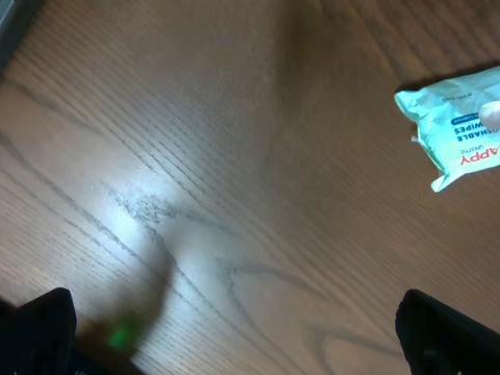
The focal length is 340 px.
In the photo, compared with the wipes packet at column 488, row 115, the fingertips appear lower.
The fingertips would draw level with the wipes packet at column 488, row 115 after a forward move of 16.7 centimetres.
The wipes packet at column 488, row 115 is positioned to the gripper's right.
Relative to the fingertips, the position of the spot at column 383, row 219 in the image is higher.
